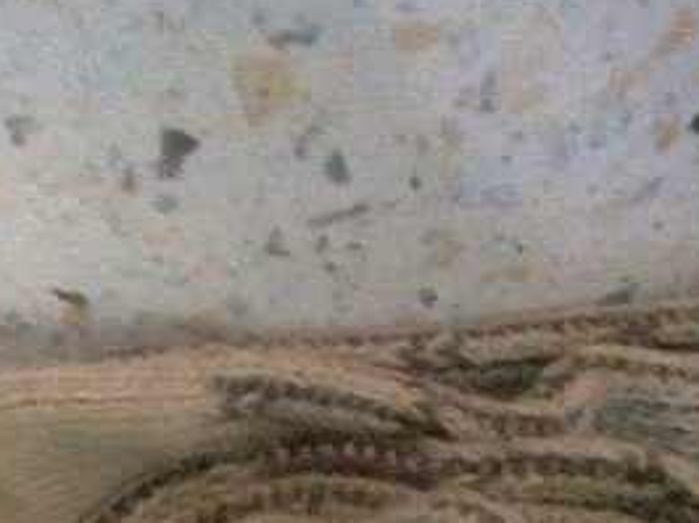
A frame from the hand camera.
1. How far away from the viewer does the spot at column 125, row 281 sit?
approx. 68 mm
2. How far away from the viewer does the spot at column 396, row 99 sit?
approx. 66 mm
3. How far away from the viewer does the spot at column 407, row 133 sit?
approx. 67 mm
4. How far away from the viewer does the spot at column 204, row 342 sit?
approx. 72 mm
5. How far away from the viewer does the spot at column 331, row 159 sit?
approx. 67 mm
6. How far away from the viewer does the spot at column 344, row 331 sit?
approx. 75 mm
